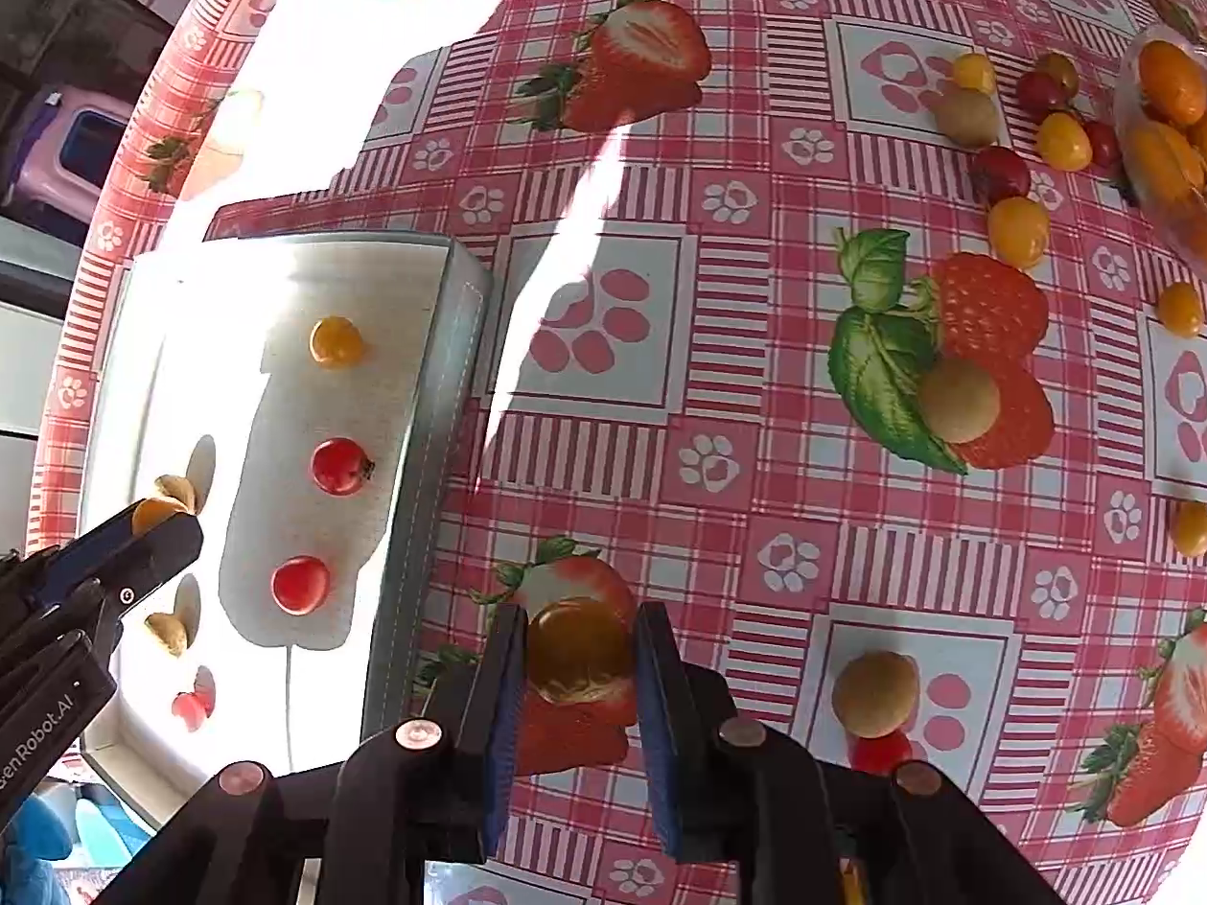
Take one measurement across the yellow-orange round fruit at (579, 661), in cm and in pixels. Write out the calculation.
Actual span ≈ 2.2 cm
Edges: (579, 597), (579, 701)
Span in the image = 701 − 597 = 104 px
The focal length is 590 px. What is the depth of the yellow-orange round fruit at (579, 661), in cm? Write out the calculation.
Distance = focal length × actual span / span in the image = 590 × 2.2 / 104 = 12.5 cm
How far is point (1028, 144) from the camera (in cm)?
15.4
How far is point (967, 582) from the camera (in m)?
0.156
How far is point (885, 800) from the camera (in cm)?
6.3
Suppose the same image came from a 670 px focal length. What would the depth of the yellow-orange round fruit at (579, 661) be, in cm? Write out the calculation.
Distance = focal length × actual span / span in the image = 670 × 2.2 / 104 = 14.2 cm
